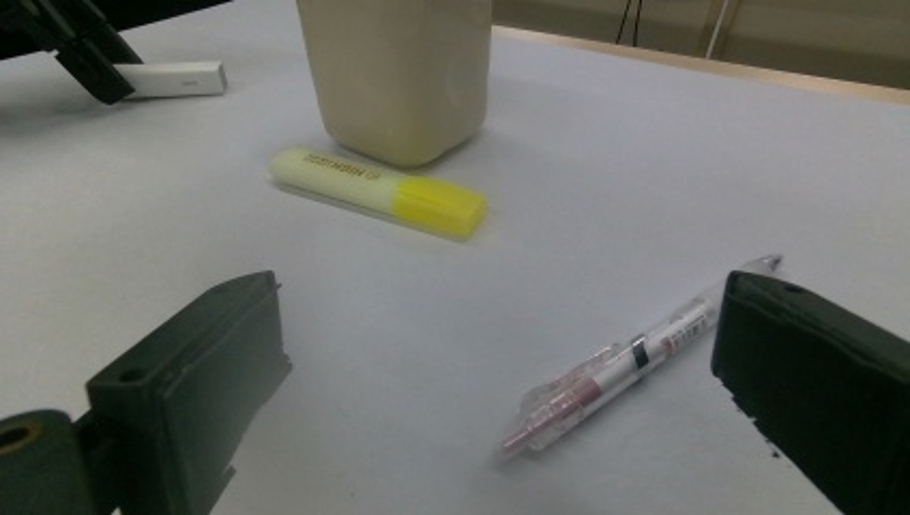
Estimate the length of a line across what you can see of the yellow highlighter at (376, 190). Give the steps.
True span ≈ 2.1 cm
Edges: (370, 209), (383, 170)
Span in pixels = sqrt((383 - 370)^2 + (209 - 170)^2) = 41 px
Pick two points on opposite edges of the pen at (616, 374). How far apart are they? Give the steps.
True span ≈ 1.4 cm
Edges: (601, 352), (626, 387)
Span in pixels = sqrt((626 - 601)^2 + (387 - 352)^2) = 43 px
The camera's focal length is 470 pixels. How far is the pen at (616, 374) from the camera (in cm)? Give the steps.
Depth = focal length * true span / span in pixels = 470 * 1.4 / 43 = 15.3 cm
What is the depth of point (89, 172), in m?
0.268
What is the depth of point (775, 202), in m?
0.236
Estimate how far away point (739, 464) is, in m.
0.137
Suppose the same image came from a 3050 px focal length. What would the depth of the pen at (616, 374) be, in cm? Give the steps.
Depth = focal length * true span / span in pixels = 3050 * 1.4 / 43 = 99.3 cm
